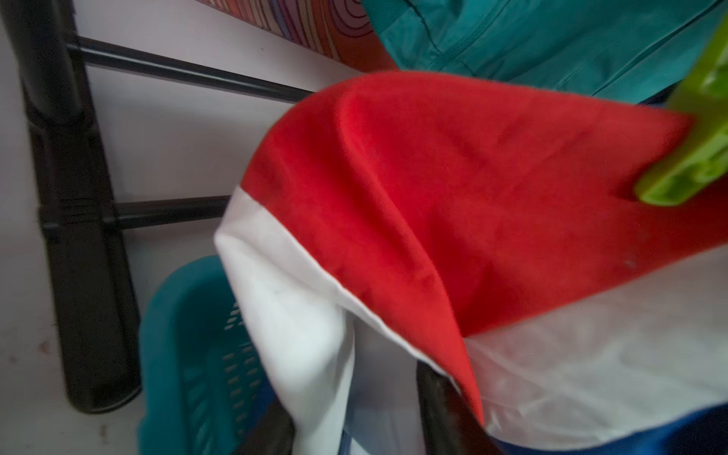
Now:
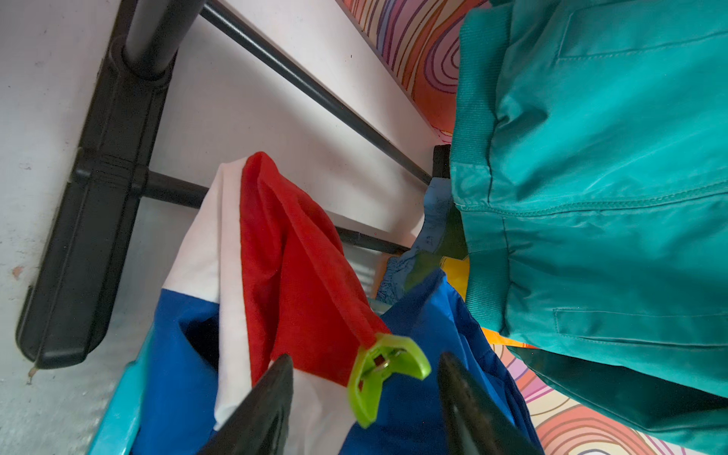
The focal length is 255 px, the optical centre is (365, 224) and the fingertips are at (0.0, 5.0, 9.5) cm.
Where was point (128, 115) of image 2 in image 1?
[68, 160]
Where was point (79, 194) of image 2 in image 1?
[57, 247]
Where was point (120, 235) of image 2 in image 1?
[115, 270]
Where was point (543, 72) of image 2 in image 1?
out of view
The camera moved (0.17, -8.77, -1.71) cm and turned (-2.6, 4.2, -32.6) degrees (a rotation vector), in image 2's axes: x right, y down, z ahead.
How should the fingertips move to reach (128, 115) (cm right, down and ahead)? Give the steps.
Same point in image 1: (68, 160)
Lens distortion: small
With the camera's turn undone = (68, 160) rotated by (2.6, -4.2, 32.6) degrees = (109, -32)
Disparity in y = -32 - 115 = -147 px
Pixels from centre = -32 - 224 = -256 px
Depth = (focal length · move down - pixels from centre · move ahead) / disparity = (255 · (-8.77) - (-256) · (-1.71)) / (-147) = (-2236.35 - 437.76) / (-147) = -2674.11 / (-147) = 18.2 cm
Right of the camera ≈ -17.0 cm
Down from the camera ≈ -7.3 cm
Offset = (right, down, depth) - fingertips = (-17.0, -7.3, 18.2) - (0.0, 5.0, 9.5) = (-17.0, -12.3, 8.7) cm
Between the fingers? no
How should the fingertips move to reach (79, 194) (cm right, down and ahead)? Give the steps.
Same point in image 1: (57, 247)
Lens distortion: small
With the camera's turn undone = (57, 247) rotated by (2.6, -4.2, 32.6) degrees = (48, 44)
Disparity in y = 44 - 194 = -150 px
Pixels from centre = 44 - 224 = -180 px
Depth = (focal length · move down - pixels from centre · move ahead) / disparity = (255 · (-8.77) - (-180) · (-1.71)) / (-150) = (-2236.35 - 307.8) / (-150) = -2544.15 / (-150) = 17.0 cm
Right of the camera ≈ -19.2 cm
Down from the camera ≈ -1.8 cm
Offset = (right, down, depth) - fingertips = (-19.2, -1.8, 17.0) - (0.0, 5.0, 9.5) = (-19.2, -6.8, 7.5) cm
Between the fingers? no
